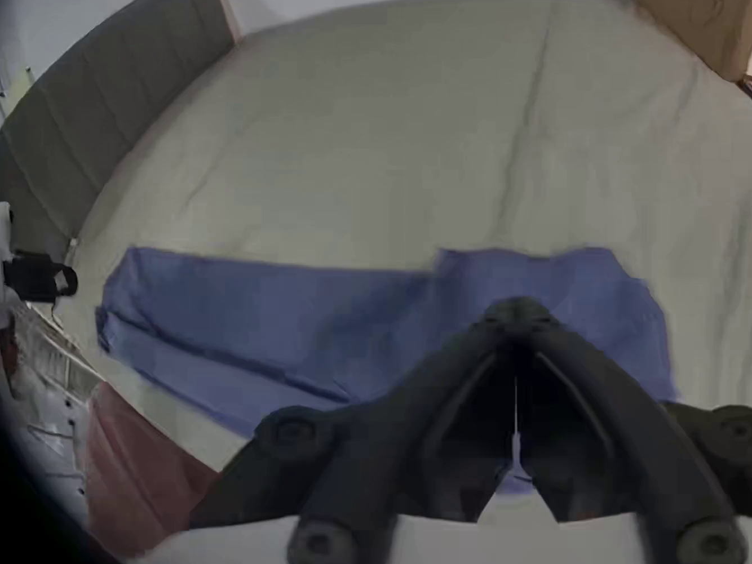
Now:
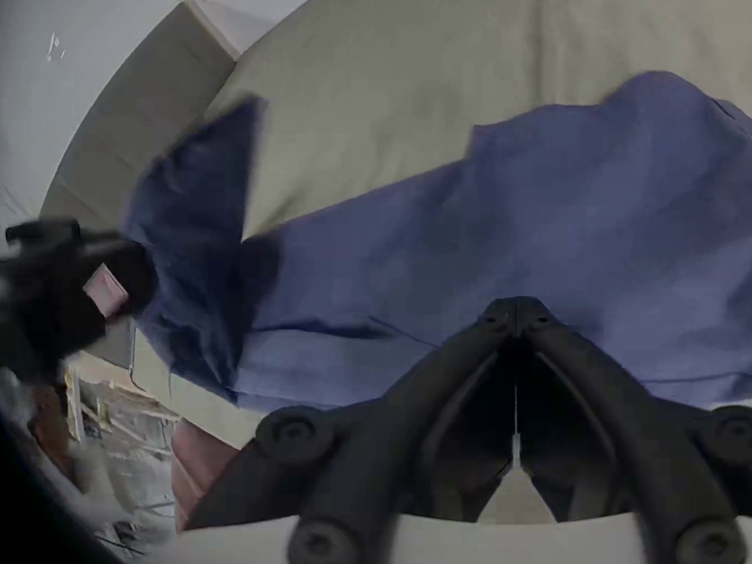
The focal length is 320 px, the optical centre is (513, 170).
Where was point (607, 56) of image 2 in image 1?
[562, 209]
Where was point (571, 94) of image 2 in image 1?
[524, 240]
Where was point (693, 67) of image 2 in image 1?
[628, 238]
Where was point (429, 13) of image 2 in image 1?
[425, 98]
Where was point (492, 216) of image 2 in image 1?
[439, 328]
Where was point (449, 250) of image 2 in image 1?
[400, 343]
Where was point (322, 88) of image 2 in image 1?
[311, 132]
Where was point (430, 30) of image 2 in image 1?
[423, 119]
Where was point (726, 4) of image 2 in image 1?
[678, 178]
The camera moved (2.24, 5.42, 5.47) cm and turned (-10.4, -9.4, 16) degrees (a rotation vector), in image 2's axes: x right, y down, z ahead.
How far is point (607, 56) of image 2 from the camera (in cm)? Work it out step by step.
In image 1: (562, 209)
Lens distortion: too large to triangulate
Depth ≈ 24.1 cm
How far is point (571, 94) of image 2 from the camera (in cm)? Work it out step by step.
In image 1: (524, 240)
Lens distortion: small
Without the rotation = (524, 240) rotated by (10.4, 9.4, -16) degrees = (587, 169)
Shift in y = 169 - 94 = 75 px
Pixels from centre = 169 - 170 = -1 px
Depth = (focal length * move down - pixels from centre * move ahead) / shift = (320 * 5.42 - (-1) * 5.47) / 75 = (1734.4 - (-5.47)) / 75 = 1739.87 / 75 = 23.2 cm
